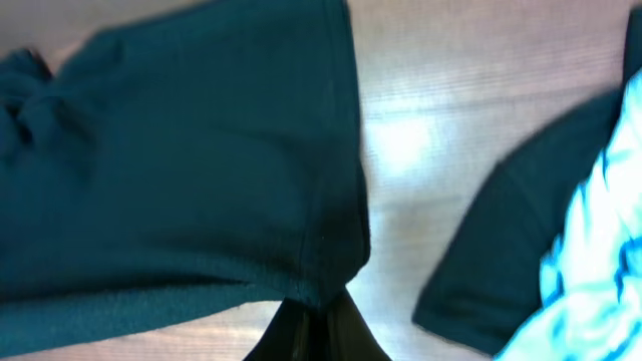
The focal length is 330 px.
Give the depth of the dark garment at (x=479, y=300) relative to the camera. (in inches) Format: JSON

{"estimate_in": 11.6}

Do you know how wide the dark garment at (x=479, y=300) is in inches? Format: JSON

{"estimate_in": 3.0}

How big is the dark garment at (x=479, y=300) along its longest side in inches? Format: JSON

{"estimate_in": 9.7}

